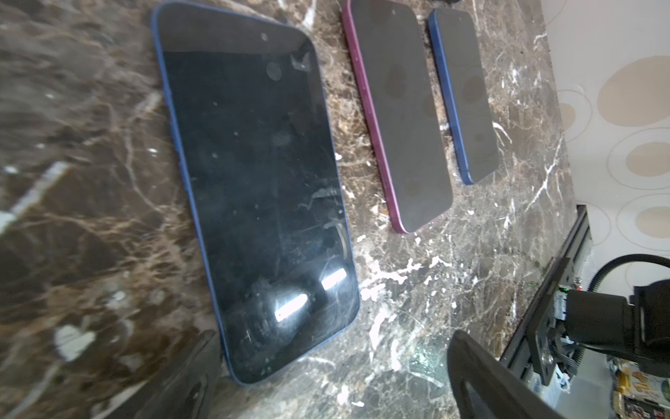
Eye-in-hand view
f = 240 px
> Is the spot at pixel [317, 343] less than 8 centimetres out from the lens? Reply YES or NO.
NO
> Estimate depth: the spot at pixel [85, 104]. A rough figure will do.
approximately 8 centimetres
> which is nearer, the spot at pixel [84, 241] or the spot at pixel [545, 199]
the spot at pixel [84, 241]
